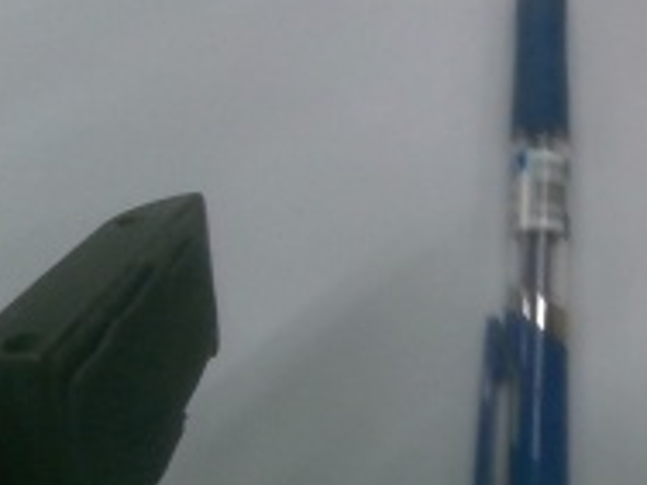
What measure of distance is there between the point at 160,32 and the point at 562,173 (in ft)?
0.295

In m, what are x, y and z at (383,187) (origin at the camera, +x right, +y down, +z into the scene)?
(0.012, -0.011, 0.147)

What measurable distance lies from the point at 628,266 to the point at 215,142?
85mm

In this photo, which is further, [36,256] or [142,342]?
[36,256]

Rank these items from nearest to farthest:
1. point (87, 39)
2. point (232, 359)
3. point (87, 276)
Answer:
point (87, 276)
point (232, 359)
point (87, 39)

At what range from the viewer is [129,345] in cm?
7.9

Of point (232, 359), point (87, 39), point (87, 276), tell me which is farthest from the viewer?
point (87, 39)

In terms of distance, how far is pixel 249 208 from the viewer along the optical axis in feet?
0.482

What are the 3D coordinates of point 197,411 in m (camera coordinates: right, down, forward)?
(-0.021, 0.028, 0.134)

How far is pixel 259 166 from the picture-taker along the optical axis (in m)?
0.150

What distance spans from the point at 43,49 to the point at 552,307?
11.6 cm

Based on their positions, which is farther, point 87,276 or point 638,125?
point 638,125

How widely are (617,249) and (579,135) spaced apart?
26 mm

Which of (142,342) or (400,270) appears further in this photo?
(400,270)

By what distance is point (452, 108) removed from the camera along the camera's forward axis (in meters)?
0.153

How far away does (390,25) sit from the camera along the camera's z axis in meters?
0.161

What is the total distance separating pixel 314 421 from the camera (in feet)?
0.434

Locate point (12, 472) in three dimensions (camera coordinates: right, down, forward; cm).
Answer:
(-2.7, 2.0, 7.1)

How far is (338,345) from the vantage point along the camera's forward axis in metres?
0.137

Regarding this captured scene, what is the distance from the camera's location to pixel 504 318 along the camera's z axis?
0.137 metres

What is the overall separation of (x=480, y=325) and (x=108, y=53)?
95mm

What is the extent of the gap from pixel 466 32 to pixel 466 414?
0.082m

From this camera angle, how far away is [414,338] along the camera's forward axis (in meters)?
0.137
